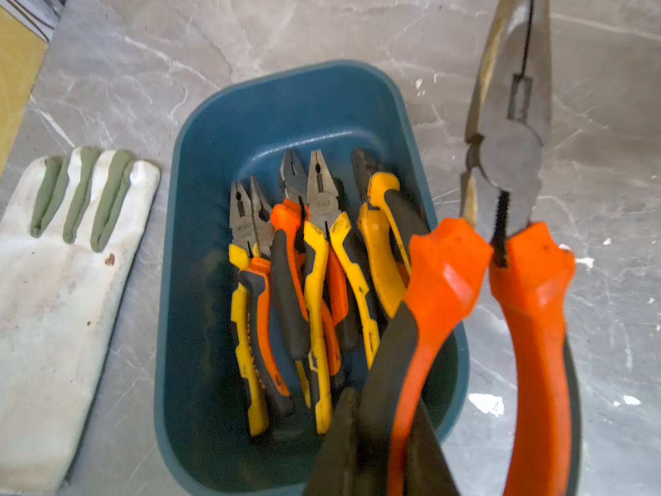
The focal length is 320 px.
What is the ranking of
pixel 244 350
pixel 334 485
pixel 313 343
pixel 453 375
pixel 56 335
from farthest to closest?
pixel 56 335, pixel 244 350, pixel 313 343, pixel 453 375, pixel 334 485

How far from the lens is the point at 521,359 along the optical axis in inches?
3.11

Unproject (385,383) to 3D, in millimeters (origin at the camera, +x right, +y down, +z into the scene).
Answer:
(14, 29, 75)

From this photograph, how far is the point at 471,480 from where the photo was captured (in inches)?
7.43

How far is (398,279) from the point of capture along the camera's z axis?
198mm

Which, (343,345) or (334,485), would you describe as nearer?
(334,485)

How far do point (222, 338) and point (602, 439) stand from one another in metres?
0.249

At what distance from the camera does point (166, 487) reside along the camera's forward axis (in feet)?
0.769

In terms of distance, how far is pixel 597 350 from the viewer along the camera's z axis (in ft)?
0.617

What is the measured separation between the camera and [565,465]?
6.9 centimetres

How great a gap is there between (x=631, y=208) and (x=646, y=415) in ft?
0.430

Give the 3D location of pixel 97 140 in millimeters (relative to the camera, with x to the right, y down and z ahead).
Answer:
(-233, -104, 353)

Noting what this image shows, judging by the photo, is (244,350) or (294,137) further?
(294,137)

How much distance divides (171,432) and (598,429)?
241 millimetres

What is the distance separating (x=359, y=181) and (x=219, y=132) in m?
0.117

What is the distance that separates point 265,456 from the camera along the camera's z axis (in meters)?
0.205

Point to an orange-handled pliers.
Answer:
[506, 160]

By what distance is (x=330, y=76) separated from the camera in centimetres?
23.5
